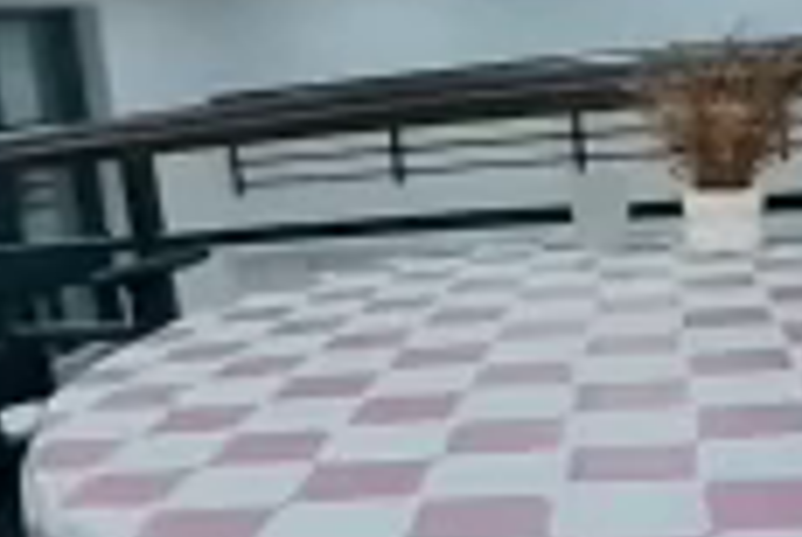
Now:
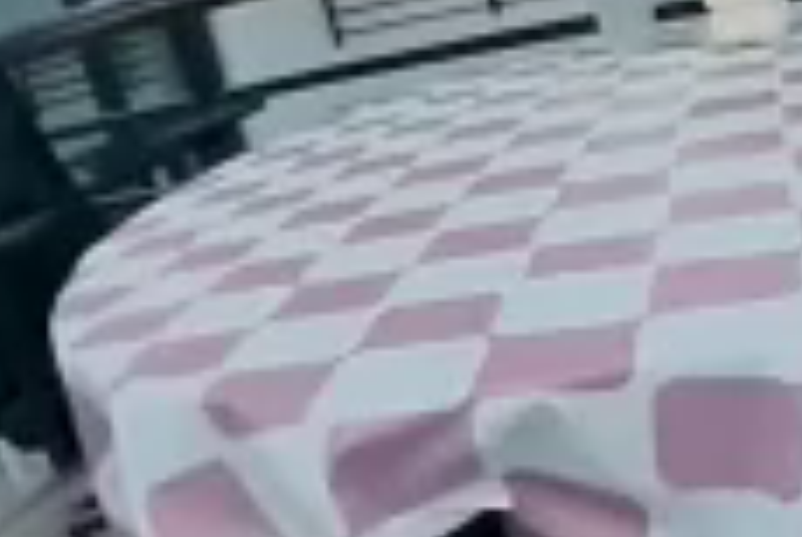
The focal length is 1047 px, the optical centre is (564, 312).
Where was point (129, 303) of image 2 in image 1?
[119, 462]
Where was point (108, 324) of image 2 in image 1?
[100, 483]
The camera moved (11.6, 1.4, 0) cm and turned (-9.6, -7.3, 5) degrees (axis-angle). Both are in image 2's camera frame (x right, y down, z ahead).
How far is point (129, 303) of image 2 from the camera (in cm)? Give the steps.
Same point in image 1: (119, 462)
Lens distortion: too large to triangulate
Depth by eye ≈ 80.1 cm
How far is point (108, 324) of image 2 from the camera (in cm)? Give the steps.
Same point in image 1: (100, 483)
Lens distortion: too large to triangulate
Depth by eye ≈ 76.6 cm
